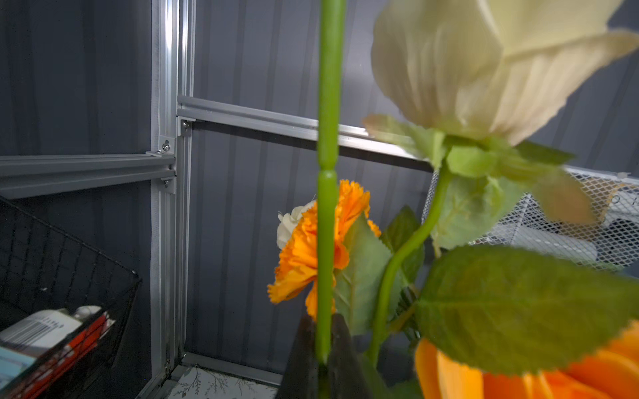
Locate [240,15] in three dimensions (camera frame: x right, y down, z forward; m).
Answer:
(-0.118, -0.257, 0.334)

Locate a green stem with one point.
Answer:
[327, 138]

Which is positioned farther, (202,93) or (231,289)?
(231,289)

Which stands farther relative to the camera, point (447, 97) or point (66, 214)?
point (66, 214)

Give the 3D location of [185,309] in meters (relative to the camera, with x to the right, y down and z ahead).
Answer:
(-0.277, 0.215, 0.467)

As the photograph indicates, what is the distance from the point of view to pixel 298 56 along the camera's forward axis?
339mm

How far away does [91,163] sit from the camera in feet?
0.840

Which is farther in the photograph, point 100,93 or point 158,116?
point 158,116

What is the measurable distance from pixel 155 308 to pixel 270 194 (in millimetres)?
304

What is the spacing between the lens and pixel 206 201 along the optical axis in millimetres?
408

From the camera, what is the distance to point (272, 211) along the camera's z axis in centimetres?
40.1

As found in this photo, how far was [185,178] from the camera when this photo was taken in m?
0.397

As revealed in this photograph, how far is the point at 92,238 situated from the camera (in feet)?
0.970

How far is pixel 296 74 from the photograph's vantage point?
344 mm

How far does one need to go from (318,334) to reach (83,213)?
0.361 metres

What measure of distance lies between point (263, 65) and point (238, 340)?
495 mm

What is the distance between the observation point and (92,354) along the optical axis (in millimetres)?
145

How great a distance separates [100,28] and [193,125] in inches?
5.64
